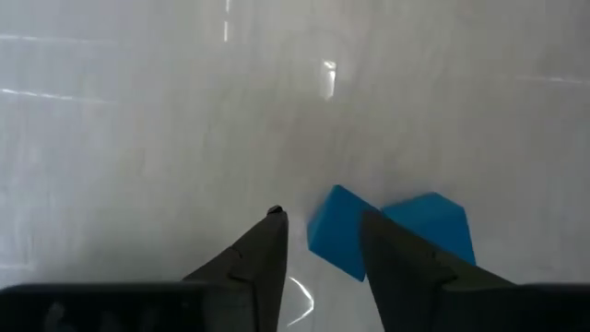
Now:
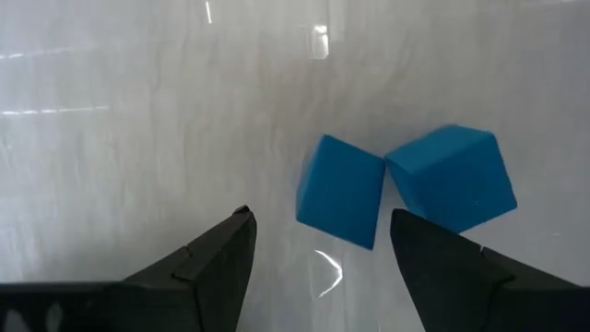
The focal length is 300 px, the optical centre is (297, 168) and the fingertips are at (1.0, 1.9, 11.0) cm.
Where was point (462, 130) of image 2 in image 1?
[441, 199]
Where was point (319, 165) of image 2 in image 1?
[330, 207]
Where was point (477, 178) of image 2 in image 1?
[447, 242]
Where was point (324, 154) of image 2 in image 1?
[335, 199]
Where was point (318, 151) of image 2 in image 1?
[330, 196]
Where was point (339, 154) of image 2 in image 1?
[347, 201]
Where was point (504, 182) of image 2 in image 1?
[470, 254]
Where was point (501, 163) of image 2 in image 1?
[469, 237]
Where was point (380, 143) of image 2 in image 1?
[377, 198]
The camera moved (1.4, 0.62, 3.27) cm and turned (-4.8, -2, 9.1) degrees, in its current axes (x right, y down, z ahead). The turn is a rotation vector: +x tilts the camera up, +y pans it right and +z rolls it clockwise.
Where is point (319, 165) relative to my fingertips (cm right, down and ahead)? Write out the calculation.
Match in image 1: (330, 207)
Lens distortion: small
Corrected for the turn = (330, 207) rotated by (4.8, 2, -9.1) degrees = (344, 175)
Disparity in x = 344 - 319 = 25 px
Pixels from centre = 344 - 297 = 47 px
Depth = (focal length * move right - pixels from centre * move ahead) / disparity = (300 * 1.4 - 47 * 3.27) / 25 = (420 - 153.69) / 25 = 266.31 / 25 = 10.7 cm
Right of the camera = (x - centre x) * depth / focal length = (319 - 297) * 10.7 / 300 = 0.8 cm
Down from the camera = (y - centre y) * depth / focal length = (165 - 168) * 10.7 / 300 = -0.1 cm
Offset = (right, down, depth) - fingertips = (0.8, -0.1, 10.7) - (1.0, 1.9, 11.0) = (-0.2, -2.0, -0.3) cm
Between the fingers? no
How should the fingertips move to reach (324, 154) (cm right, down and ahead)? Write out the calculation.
Match in image 1: (335, 199)
Lens distortion: small
Corrected for the turn = (335, 199) rotated by (4.8, 2, -9.1) degrees = (348, 167)
Disparity in x = 348 - 324 = 24 px
Pixels from centre = 348 - 297 = 51 px
Depth = (focal length * move right - pixels from centre * move ahead) / disparity = (300 * 1.4 - 51 * 3.27) / 24 = (420 - 166.77) / 24 = 253.23 / 24 = 10.6 cm
Right of the camera = (x - centre x) * depth / focal length = (324 - 297) * 10.6 / 300 = 1.0 cm
Down from the camera = (y - centre y) * depth / focal length = (154 - 168) * 10.6 / 300 = -0.5 cm
Offset = (right, down, depth) - fingertips = (1.0, -0.5, 10.6) - (1.0, 1.9, 11.0) = (0.0, -2.4, -0.4) cm
Between the fingers? no
